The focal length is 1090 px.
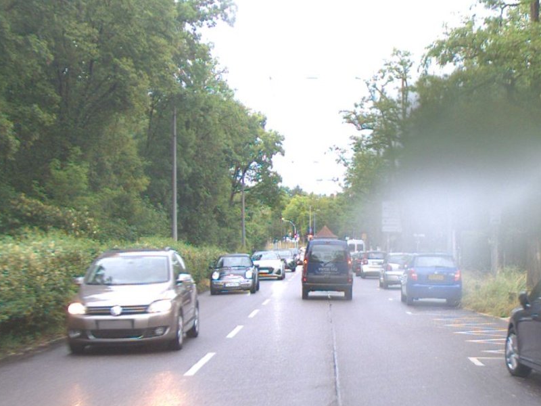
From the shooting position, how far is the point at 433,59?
2461 cm

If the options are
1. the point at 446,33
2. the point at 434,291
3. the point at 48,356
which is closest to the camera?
the point at 48,356

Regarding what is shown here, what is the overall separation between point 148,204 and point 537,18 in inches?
1979

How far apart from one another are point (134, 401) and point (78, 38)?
127ft

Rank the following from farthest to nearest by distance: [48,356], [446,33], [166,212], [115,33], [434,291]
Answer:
[166,212], [115,33], [434,291], [446,33], [48,356]

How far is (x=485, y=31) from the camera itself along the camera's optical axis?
26884mm

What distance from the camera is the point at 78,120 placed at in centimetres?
5212

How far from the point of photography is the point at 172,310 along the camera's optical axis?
56.8 ft

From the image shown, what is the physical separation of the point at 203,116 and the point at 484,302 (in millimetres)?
52628

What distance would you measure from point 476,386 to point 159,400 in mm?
3777

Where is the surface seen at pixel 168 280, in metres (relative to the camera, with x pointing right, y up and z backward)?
(-1.67, -1.21, -18.05)

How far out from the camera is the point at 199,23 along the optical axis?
6994cm

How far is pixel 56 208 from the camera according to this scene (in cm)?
4605

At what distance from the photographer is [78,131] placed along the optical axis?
52.4 meters

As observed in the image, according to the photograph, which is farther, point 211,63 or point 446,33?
point 211,63

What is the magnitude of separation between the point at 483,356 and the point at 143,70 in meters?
38.8

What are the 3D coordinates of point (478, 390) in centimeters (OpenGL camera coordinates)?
(234, -201, -1214)

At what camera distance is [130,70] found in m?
50.1

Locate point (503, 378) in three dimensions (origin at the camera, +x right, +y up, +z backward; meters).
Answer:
(2.87, -2.06, -13.24)

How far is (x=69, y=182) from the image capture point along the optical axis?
4931 centimetres

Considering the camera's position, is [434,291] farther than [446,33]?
Yes

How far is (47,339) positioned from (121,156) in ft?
157

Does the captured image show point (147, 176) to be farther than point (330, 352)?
Yes
